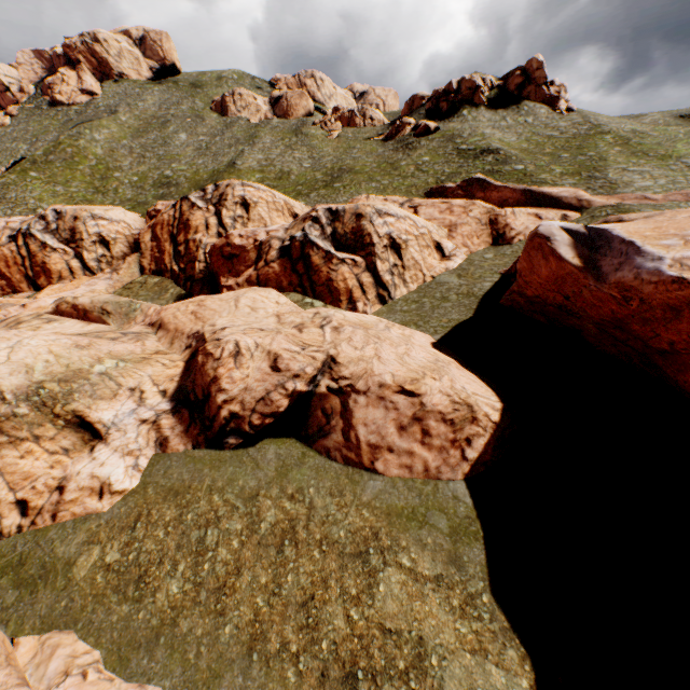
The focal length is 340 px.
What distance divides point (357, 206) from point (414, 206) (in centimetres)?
1005

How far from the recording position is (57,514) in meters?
14.0

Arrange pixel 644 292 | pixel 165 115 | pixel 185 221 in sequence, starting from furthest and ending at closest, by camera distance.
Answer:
pixel 165 115 > pixel 185 221 > pixel 644 292

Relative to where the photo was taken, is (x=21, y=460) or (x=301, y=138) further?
(x=301, y=138)

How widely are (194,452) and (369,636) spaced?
32.9 ft

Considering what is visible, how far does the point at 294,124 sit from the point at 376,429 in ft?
261

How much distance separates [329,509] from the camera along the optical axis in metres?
13.0

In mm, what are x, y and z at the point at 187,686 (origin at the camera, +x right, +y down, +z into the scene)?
(-4328, 9350, 9453)

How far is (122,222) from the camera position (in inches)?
1475

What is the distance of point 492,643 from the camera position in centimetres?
920

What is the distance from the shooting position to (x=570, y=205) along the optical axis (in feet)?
101

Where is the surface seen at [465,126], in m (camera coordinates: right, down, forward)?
(19.95, -36.23, 57.25)

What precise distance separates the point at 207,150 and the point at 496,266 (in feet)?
213

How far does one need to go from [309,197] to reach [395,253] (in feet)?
85.3

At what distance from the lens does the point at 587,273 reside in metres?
14.9

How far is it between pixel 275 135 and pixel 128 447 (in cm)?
7289

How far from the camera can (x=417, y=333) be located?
66.2 ft

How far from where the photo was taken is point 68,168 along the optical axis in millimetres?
59406

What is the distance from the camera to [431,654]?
30.2ft

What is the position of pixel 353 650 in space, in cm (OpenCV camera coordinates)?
(22, 846, 955)

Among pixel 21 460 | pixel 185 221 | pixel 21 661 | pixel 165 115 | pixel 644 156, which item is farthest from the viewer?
pixel 165 115

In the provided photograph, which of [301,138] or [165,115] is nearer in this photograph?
[301,138]

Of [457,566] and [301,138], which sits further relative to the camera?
[301,138]
